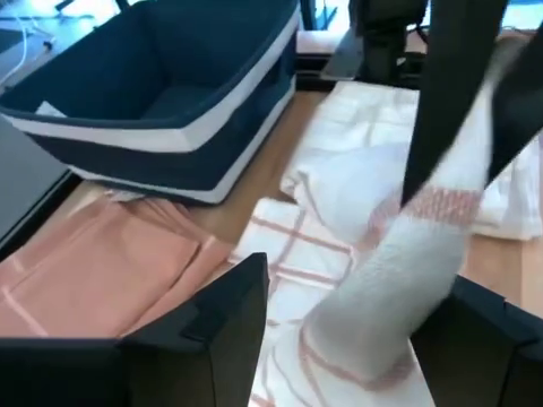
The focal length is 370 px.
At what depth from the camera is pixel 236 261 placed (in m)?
0.370

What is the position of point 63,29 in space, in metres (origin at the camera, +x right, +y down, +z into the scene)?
(-1.705, -1.430, 3.082)

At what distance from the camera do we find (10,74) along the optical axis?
8.994ft

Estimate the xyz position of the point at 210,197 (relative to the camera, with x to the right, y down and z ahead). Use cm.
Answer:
(-6.6, -0.7, 40.6)

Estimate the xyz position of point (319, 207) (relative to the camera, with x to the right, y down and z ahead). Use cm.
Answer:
(4.9, 0.4, 37.1)

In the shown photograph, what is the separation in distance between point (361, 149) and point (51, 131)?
0.328 meters

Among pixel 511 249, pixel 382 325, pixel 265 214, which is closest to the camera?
pixel 382 325

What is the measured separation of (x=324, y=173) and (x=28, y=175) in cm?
200.7

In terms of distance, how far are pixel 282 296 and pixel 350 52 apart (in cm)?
38.3

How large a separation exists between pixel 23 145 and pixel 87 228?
2.082 m

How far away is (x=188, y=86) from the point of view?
62.7 cm

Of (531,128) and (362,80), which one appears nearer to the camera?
(531,128)

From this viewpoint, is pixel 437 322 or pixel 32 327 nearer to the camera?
pixel 437 322

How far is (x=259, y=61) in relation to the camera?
0.377 meters

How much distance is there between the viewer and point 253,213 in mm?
405

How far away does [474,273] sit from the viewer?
30.8 centimetres

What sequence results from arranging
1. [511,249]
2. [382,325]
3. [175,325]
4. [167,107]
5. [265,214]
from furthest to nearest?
[167,107], [265,214], [511,249], [382,325], [175,325]

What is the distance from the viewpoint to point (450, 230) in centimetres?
7.7

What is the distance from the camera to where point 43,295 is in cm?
38.1

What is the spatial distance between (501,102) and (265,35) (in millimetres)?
495

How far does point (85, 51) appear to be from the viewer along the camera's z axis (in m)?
0.510

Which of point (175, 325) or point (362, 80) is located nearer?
point (175, 325)
